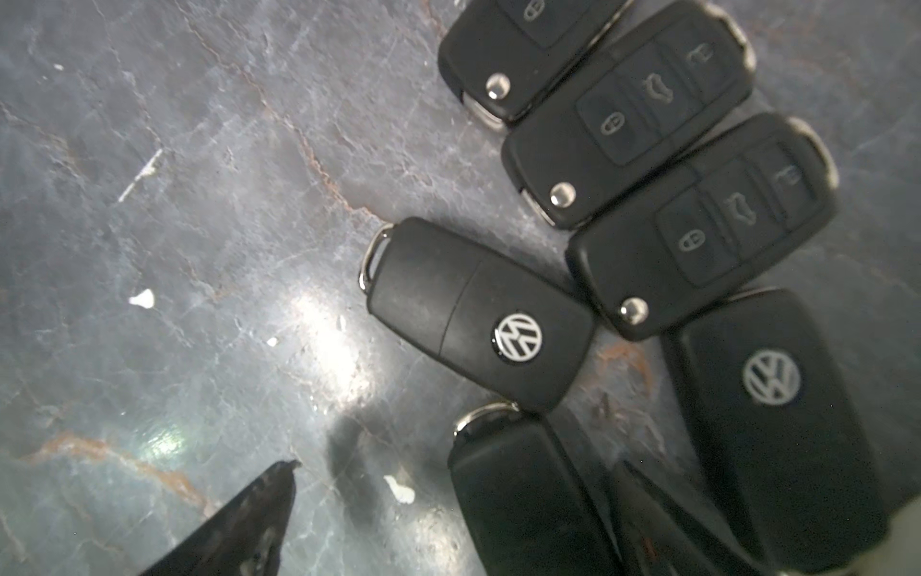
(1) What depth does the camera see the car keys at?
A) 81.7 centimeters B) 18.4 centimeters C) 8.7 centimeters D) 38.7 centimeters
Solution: C) 8.7 centimeters
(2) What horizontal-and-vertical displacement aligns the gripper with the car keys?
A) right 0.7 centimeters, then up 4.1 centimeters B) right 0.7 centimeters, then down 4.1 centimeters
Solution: A) right 0.7 centimeters, then up 4.1 centimeters
